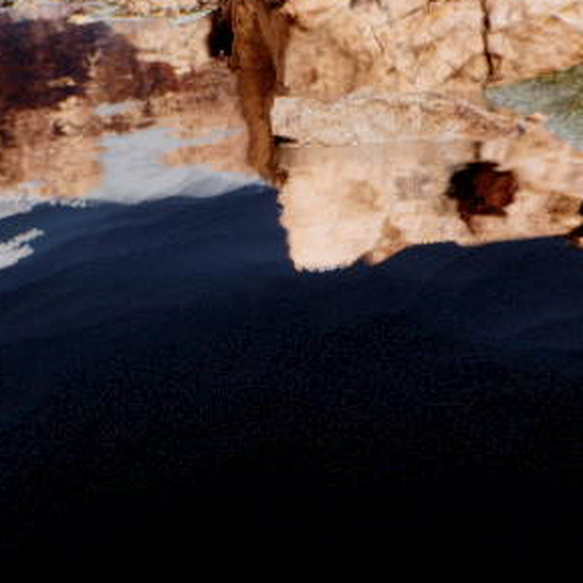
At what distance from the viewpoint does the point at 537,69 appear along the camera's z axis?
41151 millimetres

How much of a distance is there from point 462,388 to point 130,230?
43.9ft

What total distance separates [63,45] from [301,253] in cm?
5961

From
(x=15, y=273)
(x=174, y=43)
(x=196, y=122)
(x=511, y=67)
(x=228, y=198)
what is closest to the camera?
(x=15, y=273)

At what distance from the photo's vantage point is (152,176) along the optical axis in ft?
91.5

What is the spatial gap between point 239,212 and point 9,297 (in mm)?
8464

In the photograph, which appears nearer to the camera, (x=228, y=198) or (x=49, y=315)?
(x=49, y=315)

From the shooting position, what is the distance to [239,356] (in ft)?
50.1

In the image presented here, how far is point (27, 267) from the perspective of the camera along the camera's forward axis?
2017 cm

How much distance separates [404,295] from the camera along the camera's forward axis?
1756 cm

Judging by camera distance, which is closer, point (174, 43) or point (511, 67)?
point (511, 67)

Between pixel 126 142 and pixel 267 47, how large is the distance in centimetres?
2302

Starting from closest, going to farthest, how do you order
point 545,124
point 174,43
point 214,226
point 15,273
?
1. point 15,273
2. point 214,226
3. point 545,124
4. point 174,43

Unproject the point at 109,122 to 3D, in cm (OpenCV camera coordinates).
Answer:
(-1011, -956, 3733)

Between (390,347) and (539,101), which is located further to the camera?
(539,101)

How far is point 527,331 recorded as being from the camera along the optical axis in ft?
51.2

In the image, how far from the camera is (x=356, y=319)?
1651cm

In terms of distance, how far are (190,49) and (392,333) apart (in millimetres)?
51584

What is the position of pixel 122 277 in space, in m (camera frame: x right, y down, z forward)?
(-4.88, -0.42, 19.31)

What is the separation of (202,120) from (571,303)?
2585cm

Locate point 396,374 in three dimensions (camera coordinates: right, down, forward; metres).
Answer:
(2.38, 1.85, 14.32)

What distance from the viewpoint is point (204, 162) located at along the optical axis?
96.8ft

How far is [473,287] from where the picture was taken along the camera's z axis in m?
17.8
